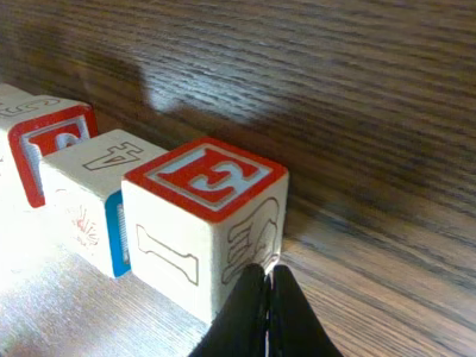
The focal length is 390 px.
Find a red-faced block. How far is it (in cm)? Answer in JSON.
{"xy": [37, 125], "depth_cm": 12.7}
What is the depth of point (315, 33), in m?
0.086
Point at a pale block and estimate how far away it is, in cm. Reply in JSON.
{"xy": [204, 194], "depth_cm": 8.9}
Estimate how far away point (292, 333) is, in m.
0.061
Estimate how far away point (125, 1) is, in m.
0.116
